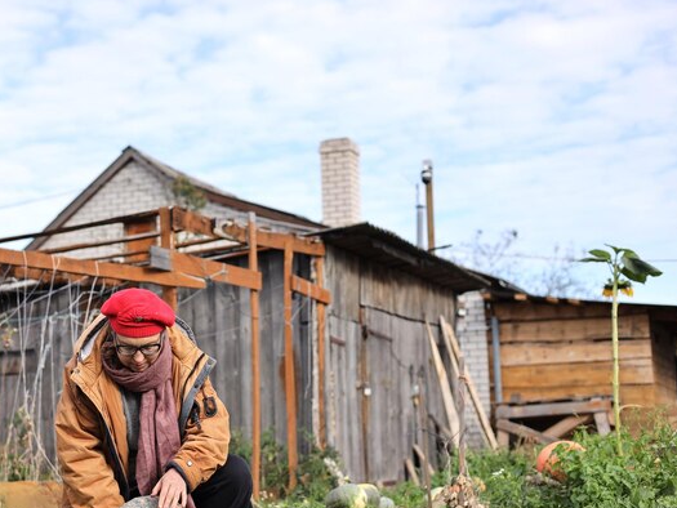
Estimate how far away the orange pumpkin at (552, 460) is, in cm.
687.1
